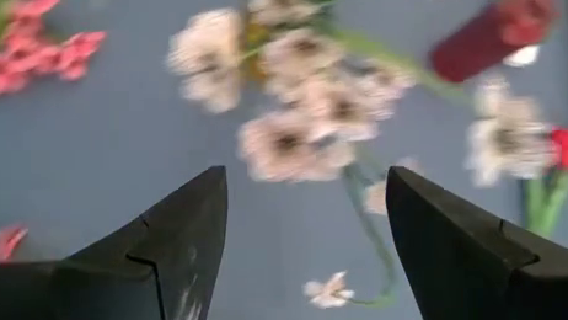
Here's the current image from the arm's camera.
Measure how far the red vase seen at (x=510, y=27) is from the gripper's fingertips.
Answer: 31.2 centimeters
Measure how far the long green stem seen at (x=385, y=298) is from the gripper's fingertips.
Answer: 33.9 centimeters
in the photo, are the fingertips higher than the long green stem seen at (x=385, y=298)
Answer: yes
